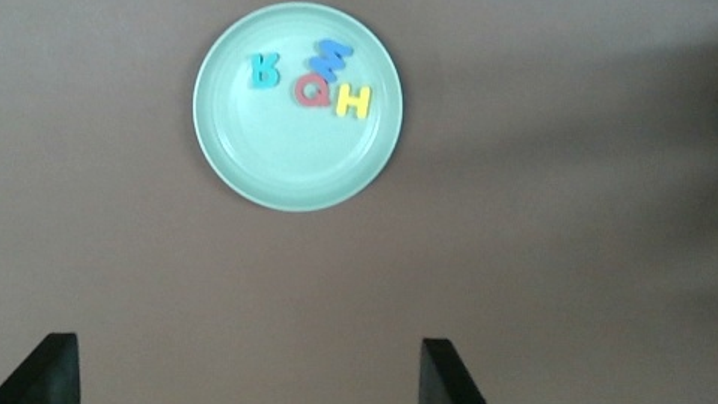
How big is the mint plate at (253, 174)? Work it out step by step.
Real size ≈ 20.1 cm
Opposite edges: (193, 107), (403, 107)
Size in pixels = 403 - 193 = 210 px
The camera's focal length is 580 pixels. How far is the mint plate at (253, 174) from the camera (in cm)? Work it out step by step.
Distance = focal length * real size / size in pixels = 580 * 20.1 / 210 = 55.5 cm
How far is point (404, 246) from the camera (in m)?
0.609
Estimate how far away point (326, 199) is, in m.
0.577
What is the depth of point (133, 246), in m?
0.607
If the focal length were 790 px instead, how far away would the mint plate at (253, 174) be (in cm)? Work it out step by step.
Distance = focal length * real size / size in pixels = 790 * 20.1 / 210 = 75.6 cm
